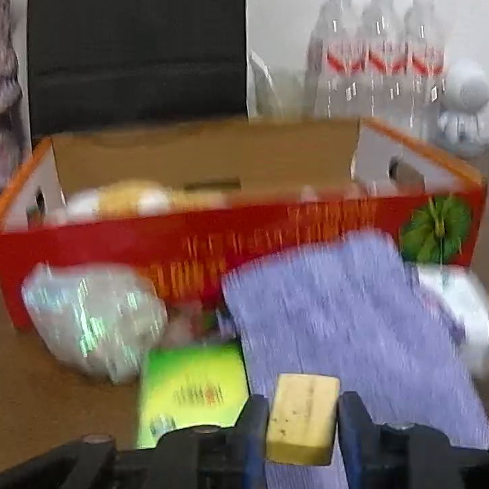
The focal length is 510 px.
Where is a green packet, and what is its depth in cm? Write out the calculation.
Pixel: (189, 387)
Edges: (139, 399), (248, 389)
Apparent size = sqrt((248 - 139)^2 + (399 - 389)^2) = 109 px
Real size ≈ 4.9 cm
Depth = focal length * real size / apparent size = 510 * 4.9 / 109 = 22.9 cm
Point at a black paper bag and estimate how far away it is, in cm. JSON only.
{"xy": [137, 15], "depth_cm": 48.3}
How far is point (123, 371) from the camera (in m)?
0.243
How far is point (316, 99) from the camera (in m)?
0.653
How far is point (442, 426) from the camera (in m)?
0.205
